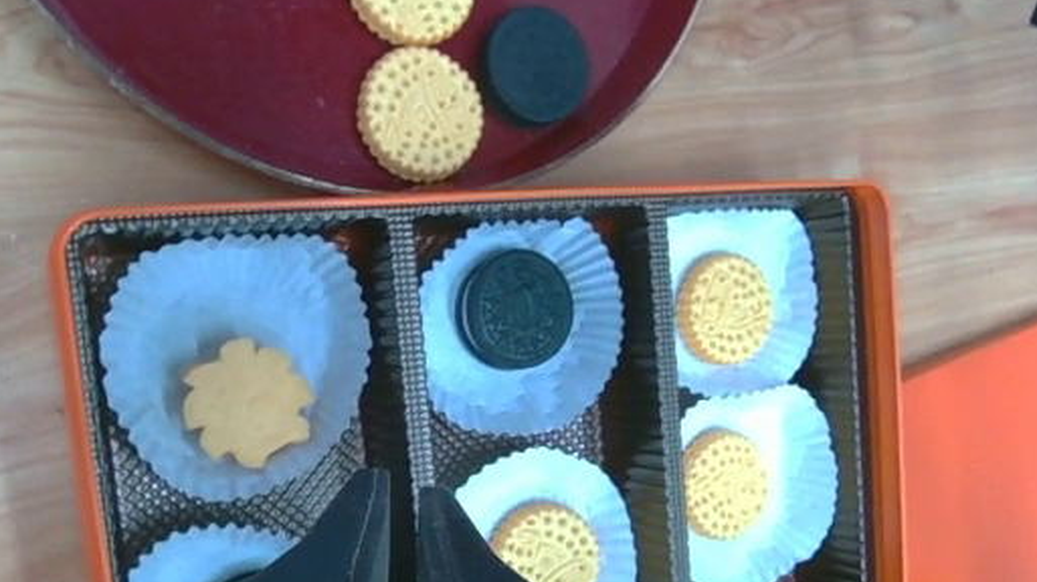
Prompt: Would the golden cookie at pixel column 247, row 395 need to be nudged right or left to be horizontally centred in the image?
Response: right

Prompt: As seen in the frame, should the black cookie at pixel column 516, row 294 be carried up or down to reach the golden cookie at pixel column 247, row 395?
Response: down

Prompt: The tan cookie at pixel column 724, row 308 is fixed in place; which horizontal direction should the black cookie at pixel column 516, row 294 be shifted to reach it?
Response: right

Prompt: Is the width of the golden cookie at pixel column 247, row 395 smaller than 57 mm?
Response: yes

